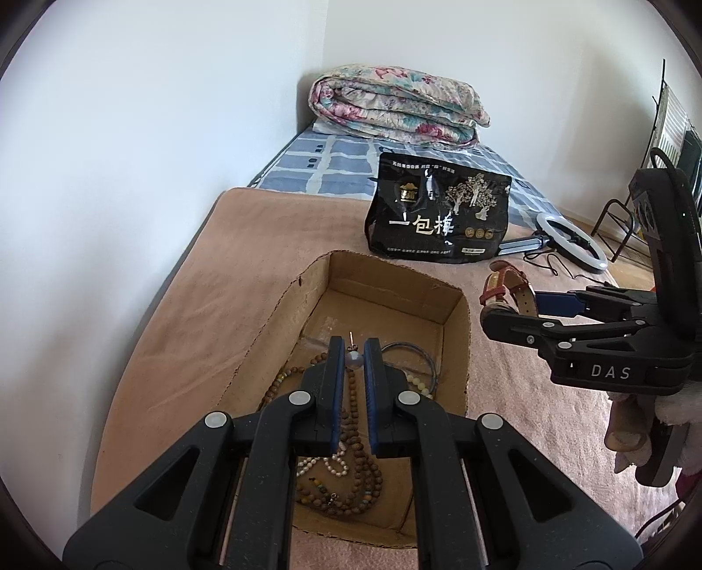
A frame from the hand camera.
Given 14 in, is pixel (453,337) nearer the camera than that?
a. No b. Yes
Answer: b.
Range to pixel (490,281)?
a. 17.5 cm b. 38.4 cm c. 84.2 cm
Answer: a.
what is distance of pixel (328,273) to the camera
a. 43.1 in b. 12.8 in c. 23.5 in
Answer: b.
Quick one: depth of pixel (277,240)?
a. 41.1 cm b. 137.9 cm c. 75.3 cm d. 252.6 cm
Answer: a.
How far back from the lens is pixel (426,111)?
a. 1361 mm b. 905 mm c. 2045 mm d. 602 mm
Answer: b.
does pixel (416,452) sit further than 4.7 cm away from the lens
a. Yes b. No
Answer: a.
